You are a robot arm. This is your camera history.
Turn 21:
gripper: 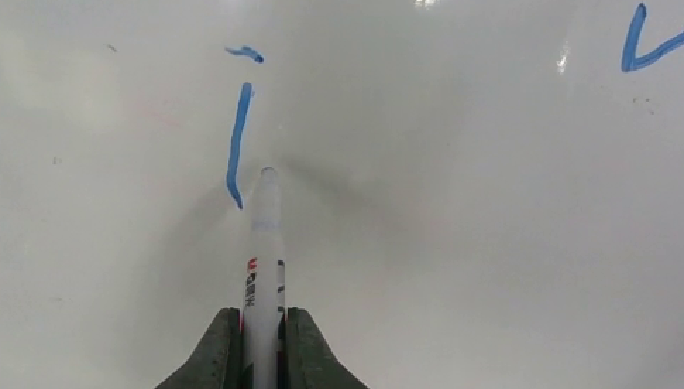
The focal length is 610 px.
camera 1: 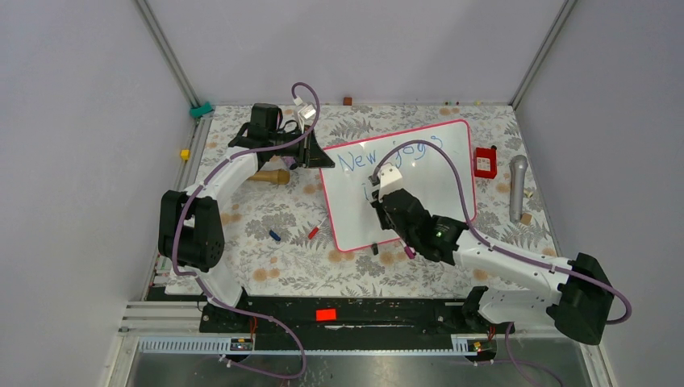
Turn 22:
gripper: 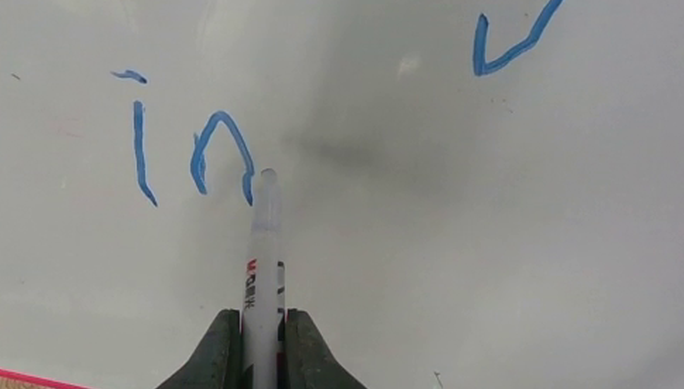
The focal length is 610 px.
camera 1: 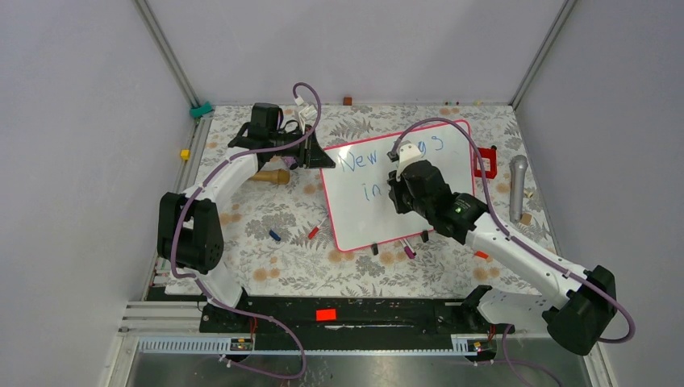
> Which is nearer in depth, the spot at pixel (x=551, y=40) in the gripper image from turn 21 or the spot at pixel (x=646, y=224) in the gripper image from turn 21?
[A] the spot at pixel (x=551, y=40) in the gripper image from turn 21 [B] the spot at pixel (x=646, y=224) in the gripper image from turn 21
[A] the spot at pixel (x=551, y=40) in the gripper image from turn 21
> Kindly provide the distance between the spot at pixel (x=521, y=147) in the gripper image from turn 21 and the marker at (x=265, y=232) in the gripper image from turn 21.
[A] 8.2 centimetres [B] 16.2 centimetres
[A] 8.2 centimetres
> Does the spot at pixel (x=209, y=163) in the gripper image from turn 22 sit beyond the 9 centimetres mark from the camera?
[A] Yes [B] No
[A] Yes
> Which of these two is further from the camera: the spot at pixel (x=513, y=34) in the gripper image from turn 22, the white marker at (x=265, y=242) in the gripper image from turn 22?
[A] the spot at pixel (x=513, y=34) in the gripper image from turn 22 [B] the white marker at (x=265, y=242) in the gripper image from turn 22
[A] the spot at pixel (x=513, y=34) in the gripper image from turn 22
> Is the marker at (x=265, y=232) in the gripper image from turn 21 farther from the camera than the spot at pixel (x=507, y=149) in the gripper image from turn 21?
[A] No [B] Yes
[A] No
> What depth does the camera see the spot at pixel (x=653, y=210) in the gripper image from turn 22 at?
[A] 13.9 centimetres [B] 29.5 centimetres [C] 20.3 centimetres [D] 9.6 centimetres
[C] 20.3 centimetres
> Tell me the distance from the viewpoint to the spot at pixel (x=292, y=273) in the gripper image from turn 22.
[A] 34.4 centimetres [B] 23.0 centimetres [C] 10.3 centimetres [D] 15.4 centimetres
[B] 23.0 centimetres
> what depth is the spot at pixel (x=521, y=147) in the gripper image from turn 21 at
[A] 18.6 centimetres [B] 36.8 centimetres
[A] 18.6 centimetres
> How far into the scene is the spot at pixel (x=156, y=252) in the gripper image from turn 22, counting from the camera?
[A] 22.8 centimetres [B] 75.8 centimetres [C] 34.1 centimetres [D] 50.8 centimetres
[A] 22.8 centimetres
